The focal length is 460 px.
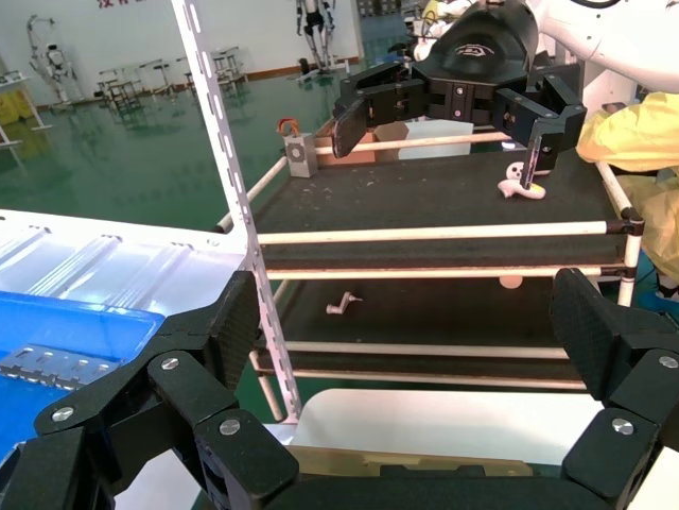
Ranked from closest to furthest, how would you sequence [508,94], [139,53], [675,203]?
[508,94] < [675,203] < [139,53]

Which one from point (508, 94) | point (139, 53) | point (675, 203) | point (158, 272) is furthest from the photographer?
point (139, 53)

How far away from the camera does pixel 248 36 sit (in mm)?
6512

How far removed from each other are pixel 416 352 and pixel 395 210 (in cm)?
44.8

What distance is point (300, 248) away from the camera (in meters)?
1.265

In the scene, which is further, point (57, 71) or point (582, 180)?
point (57, 71)

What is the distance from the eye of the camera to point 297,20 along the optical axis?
625.2cm

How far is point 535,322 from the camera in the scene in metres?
1.480

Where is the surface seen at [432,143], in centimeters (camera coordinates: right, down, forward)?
(39.3, -46.7, 192.5)

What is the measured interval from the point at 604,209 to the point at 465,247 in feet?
1.611

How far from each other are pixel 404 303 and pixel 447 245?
517mm

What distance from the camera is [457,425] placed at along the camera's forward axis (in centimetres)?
74.7

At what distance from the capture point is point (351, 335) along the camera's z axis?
1.533m

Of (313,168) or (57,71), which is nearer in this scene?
(313,168)

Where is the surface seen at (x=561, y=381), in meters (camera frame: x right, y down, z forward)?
(0.653, 0.373, 1.299)

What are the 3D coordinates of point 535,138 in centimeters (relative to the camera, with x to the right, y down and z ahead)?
(11.2, -6.6, 25.6)

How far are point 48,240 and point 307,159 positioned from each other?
3.703 feet

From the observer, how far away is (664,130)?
1.198m

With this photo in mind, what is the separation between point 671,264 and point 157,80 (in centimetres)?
682.2

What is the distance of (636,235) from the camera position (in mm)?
1045

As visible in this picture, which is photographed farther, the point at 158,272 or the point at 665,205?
the point at 665,205

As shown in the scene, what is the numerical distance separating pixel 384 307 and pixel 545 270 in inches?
25.69

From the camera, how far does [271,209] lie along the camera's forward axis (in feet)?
5.199
